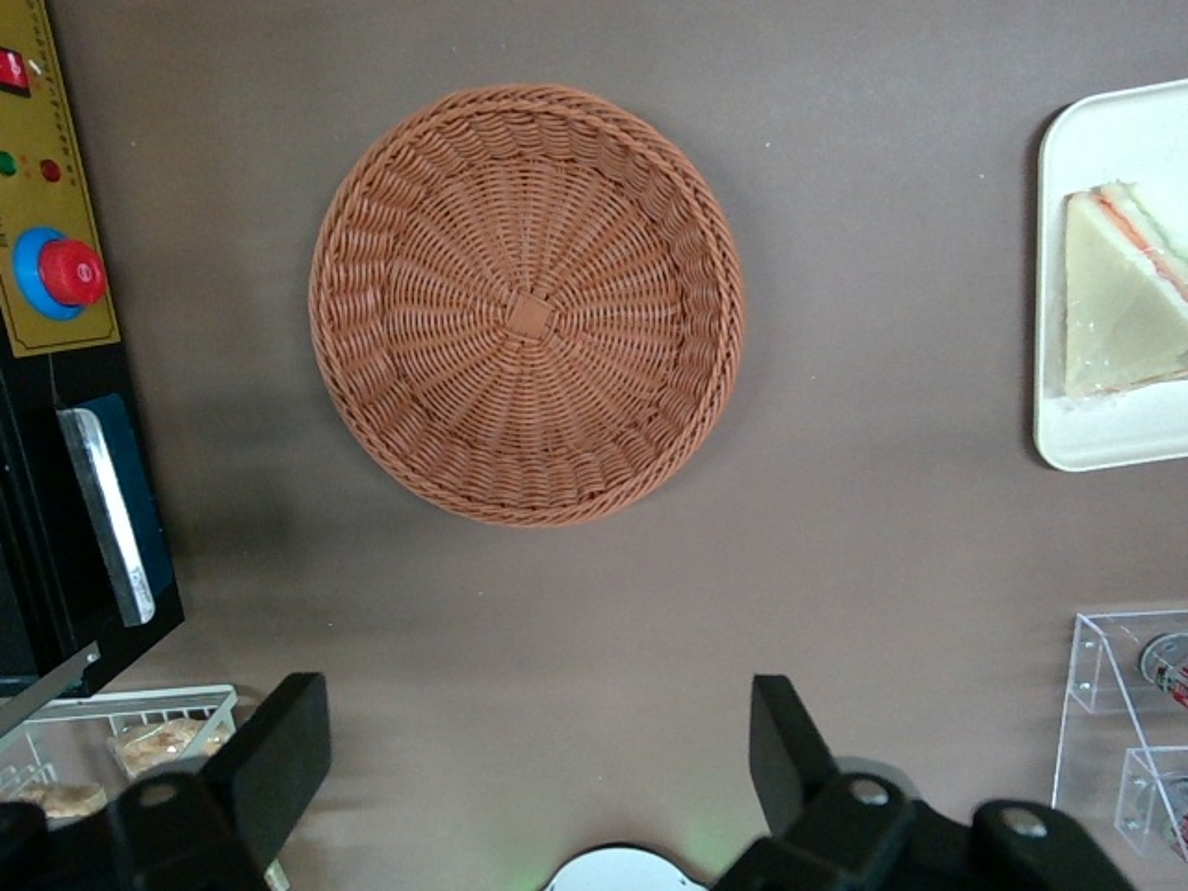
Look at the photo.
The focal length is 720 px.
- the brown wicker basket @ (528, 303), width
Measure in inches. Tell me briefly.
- My estimate is 11.5 inches.
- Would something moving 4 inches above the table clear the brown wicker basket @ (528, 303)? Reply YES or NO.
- YES.
